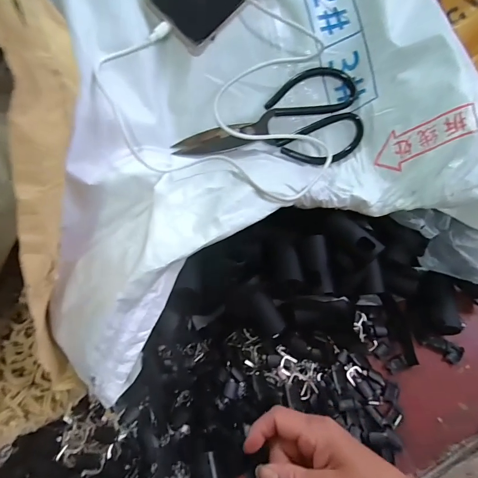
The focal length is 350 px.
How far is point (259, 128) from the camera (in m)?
0.37
